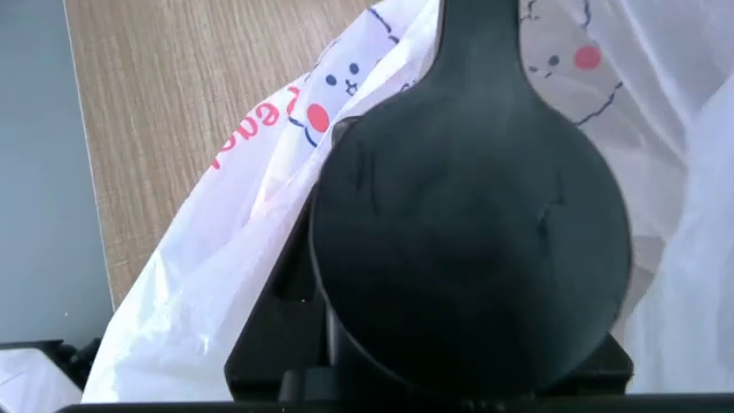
Camera distance of pixel (53, 41)? Answer in centimetres. 94.0 centimetres
